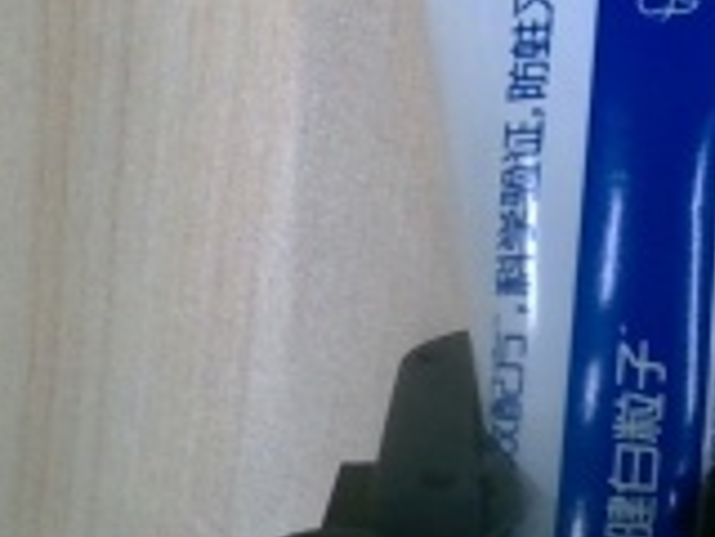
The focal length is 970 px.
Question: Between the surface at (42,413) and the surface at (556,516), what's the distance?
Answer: It's about 2.9 inches.

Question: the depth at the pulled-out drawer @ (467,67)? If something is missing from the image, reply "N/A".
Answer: N/A

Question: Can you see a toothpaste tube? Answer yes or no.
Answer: yes

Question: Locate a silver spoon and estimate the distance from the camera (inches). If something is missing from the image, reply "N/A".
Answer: N/A

